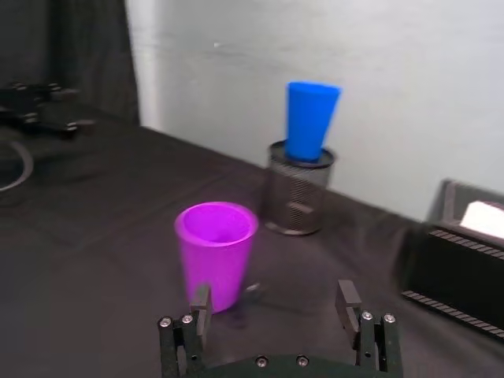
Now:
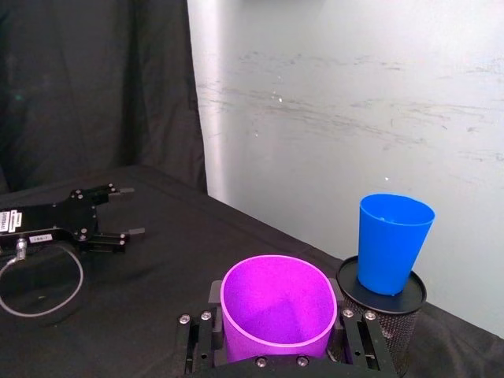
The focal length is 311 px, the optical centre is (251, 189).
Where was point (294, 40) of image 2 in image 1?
out of view
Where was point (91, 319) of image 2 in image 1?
[40, 206]
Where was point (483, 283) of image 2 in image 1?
[383, 202]
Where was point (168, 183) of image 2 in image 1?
[105, 118]
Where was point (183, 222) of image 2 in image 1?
[124, 144]
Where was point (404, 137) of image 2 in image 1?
[325, 78]
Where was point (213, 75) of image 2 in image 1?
[147, 19]
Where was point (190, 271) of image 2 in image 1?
[136, 176]
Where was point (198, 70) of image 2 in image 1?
[131, 12]
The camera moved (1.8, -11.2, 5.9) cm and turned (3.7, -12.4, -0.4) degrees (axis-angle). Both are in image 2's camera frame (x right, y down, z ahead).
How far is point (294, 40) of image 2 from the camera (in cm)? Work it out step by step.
In image 1: out of view, so can't triangulate
Estimated depth ≈ 76.7 cm
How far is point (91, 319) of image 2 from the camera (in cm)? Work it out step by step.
In image 1: (40, 206)
Lens distortion: small
Corrected for the turn = (40, 206) rotated by (-3.7, 12.4, 0.4) degrees = (126, 222)
Shift in y = 222 − 319 = -97 px
Pixels from centre = 222 − 189 = 33 px
Depth = (focal length × move down − pixels from centre × move ahead) ÷ shift = (311 × (-11.2) − 33 × 5.9) ÷ (-97) = (-3483.2 − 194.7) ÷ (-97) = -3677.9 ÷ (-97) = 37.9 cm
